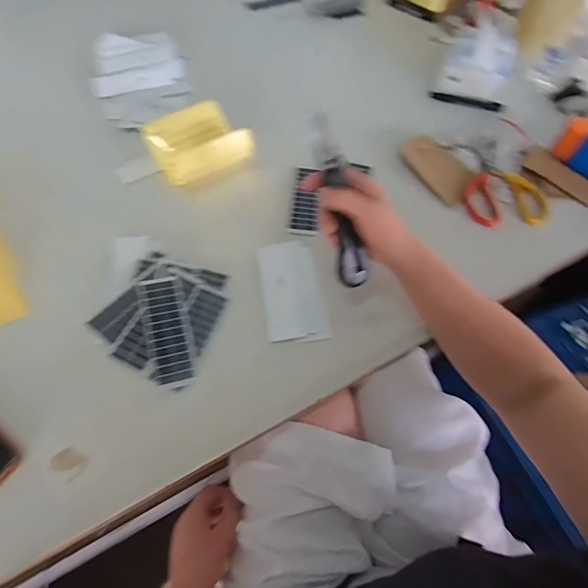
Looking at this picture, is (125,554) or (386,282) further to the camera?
(125,554)

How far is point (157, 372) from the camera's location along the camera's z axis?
0.429m

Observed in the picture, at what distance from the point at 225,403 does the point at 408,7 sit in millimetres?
943

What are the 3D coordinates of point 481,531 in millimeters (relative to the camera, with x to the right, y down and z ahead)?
(196, 249, 415)

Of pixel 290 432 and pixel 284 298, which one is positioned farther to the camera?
pixel 284 298

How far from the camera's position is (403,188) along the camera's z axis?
616 mm

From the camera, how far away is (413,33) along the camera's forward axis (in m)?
0.866

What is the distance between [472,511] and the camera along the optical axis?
0.426 m

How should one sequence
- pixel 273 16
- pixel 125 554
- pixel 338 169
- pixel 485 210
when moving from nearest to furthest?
pixel 338 169 < pixel 485 210 < pixel 125 554 < pixel 273 16

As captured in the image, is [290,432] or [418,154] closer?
[290,432]

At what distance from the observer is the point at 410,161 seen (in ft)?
2.006

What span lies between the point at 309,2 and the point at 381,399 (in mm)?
846

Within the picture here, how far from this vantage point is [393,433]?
450 millimetres

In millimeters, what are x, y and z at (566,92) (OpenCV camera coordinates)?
(501, -372, 732)

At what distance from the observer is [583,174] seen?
2.035 ft

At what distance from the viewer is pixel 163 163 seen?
0.585 m

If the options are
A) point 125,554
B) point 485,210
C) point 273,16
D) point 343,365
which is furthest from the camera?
point 273,16

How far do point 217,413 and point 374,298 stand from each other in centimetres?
21.8

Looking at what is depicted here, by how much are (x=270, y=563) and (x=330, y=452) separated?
12.2cm

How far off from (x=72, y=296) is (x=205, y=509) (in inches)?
13.04

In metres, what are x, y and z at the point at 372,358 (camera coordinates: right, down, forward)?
(0.091, 0.075, 0.462)

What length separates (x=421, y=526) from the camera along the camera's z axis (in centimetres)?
42.8

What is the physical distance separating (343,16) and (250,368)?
0.802 m
